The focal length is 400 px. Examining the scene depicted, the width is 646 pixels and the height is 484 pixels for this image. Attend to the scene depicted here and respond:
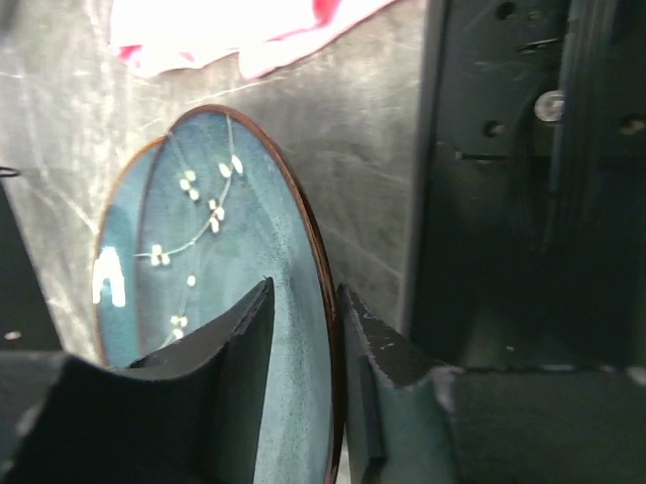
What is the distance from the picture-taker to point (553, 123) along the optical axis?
130 millimetres

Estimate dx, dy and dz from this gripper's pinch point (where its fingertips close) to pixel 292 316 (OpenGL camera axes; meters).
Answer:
(-0.006, -0.013, -0.018)

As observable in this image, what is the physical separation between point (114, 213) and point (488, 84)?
23.9 centimetres

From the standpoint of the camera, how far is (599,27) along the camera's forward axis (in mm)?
118

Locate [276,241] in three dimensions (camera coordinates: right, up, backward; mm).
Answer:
(-20, 1, -174)

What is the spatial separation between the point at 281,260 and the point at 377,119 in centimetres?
7.7

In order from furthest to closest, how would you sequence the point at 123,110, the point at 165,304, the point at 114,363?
the point at 123,110 → the point at 114,363 → the point at 165,304

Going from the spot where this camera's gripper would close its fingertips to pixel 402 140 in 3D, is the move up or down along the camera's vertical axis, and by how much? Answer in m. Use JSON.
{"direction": "up", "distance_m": 0.063}

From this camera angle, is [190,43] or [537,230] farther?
[190,43]

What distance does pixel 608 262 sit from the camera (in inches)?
5.05

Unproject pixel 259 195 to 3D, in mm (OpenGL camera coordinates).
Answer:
(-28, 22, -177)

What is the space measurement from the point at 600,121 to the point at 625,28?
26 millimetres

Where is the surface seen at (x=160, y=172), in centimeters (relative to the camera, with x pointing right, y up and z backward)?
(-9.4, 4.2, -23.2)

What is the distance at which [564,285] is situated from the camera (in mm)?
136

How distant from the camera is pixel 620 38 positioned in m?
0.116

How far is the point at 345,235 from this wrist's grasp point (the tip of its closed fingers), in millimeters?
52

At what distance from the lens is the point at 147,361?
76mm

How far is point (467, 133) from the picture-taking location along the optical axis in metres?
0.147

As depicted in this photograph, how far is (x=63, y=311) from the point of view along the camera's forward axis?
0.413 m

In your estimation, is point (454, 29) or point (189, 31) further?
point (189, 31)

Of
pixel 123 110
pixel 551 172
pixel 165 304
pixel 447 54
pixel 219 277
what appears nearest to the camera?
pixel 551 172

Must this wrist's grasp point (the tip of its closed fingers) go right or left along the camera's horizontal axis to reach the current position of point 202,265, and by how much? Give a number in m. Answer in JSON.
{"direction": "left", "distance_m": 0.064}

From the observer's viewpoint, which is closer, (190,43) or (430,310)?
(430,310)

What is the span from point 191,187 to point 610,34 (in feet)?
0.624

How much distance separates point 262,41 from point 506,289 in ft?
0.545

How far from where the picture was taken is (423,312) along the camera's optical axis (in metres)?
0.169

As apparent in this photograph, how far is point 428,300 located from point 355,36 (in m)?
0.125
